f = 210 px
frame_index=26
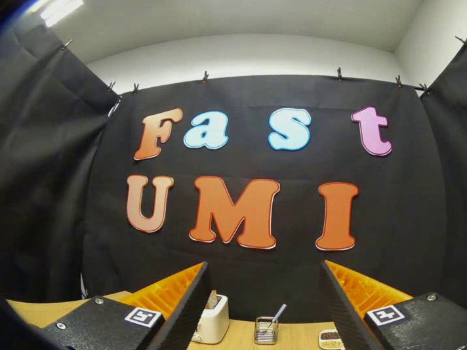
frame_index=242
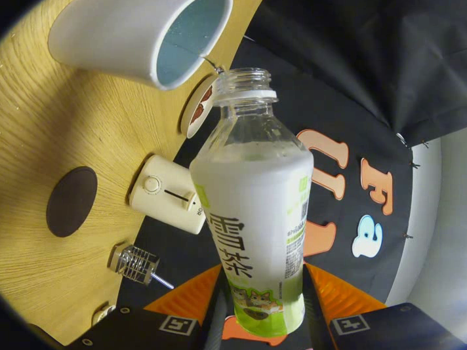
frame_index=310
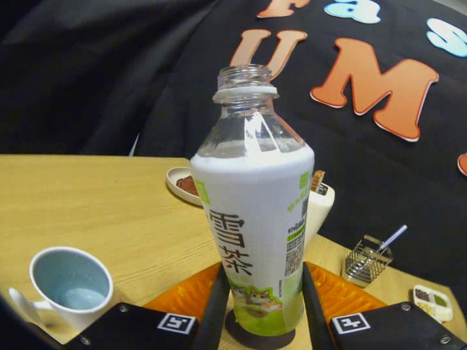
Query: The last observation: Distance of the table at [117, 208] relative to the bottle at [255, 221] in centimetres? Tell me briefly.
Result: Best guess: 34.2 centimetres.
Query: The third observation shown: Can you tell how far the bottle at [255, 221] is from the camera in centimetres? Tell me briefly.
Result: I'd estimate 8.2 centimetres.
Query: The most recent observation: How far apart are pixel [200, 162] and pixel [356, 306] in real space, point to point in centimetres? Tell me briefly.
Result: About 10.7 centimetres.
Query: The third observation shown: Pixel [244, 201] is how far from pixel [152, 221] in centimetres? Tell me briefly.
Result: approx 30.5 centimetres
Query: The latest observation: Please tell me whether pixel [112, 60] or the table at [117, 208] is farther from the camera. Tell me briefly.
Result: Pixel [112, 60] is the farther one.
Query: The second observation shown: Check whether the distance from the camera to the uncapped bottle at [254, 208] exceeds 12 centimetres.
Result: no
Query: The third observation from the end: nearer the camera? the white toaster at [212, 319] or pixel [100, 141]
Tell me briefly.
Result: The white toaster at [212, 319], by the look of it.
